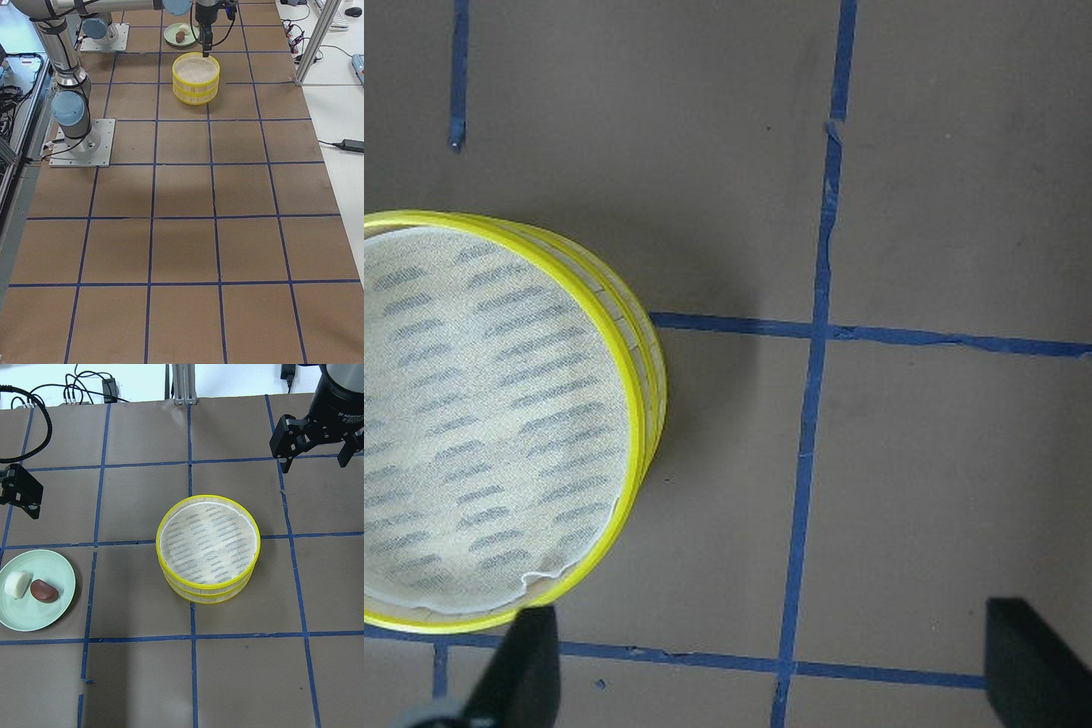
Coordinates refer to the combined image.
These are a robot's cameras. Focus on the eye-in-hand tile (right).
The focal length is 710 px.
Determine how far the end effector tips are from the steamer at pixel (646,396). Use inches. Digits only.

9.1

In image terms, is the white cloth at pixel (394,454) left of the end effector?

Yes

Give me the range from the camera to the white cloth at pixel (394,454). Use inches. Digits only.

15.5

